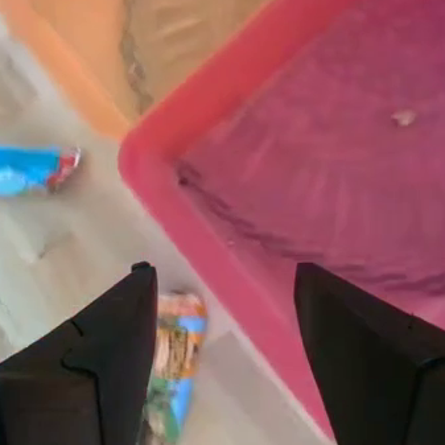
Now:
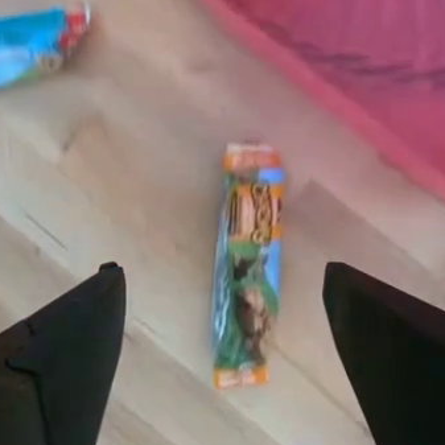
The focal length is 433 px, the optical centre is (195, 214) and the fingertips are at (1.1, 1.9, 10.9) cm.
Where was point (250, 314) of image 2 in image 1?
[151, 436]
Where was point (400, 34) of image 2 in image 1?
[320, 230]
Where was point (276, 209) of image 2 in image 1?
[191, 351]
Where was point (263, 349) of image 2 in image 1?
out of view
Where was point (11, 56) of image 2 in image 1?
[13, 178]
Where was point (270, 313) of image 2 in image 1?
[167, 440]
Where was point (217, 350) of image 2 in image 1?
out of view
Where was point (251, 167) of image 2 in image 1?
[173, 313]
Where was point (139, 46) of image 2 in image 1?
[112, 191]
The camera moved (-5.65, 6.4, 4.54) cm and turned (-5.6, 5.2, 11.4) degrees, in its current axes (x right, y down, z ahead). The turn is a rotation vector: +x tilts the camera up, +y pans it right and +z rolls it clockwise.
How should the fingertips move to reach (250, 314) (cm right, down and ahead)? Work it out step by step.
In image 1: (151, 436)
Lens distortion: small
Without the rotation = (151, 436) rotated by (5.6, -5.2, -11.4) degrees = (153, 395)
Shift in x = 153 − 250 = -97 px
Pixels from centre = 153 − 195 = -42 px
Depth = (focal length × move right − pixels from centre × move ahead) / shift = (433 × (-5.65) − (-42) × 4.54) / (-97) = (-2446.45 − (-190.68)) / (-97) = -2255.77 / (-97) = 23.3 cm
Right of the camera = (x − centre x) × depth / focal length = (250 − 195) × 23.3 / 433 = 3.0 cm
Down from the camera = (y − centre y) × depth / focal length = (314 − 214) × 23.3 / 433 = 5.4 cm
From the fingertips = (right, down, depth) − fingertips = (3.0, 5.4, 23.3) − (1.1, 1.9, 10.9) = (1.9, 3.5, 12.4) cm
Between the fingers? no
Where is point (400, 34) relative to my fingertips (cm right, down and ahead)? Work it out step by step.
In image 1: (320, 230)
Lens distortion: small
Without the rotation = (320, 230) rotated by (5.6, -5.2, -11.4) degrees = (276, 167)
Shift in y = 167 − 34 = 133 px
Pixels from centre = 167 − 214 = -47 px
Depth = (focal length × move down − pixels from centre × move ahead) / shift = (433 × 6.4 − (-47) × 4.54) / 133 = (2771.2 − (-213.38)) / 133 = 2984.58 / 133 = 22.4 cm
Right of the camera ≈ 10.8 cm
Down from the camera ≈ -9.4 cm
From the fingertips = (right, down, depth) − fingertips = (10.8, -9.4, 22.4) − (1.1, 1.9, 10.9) = (9.7, -11.3, 11.5) cm
Between the fingers? no
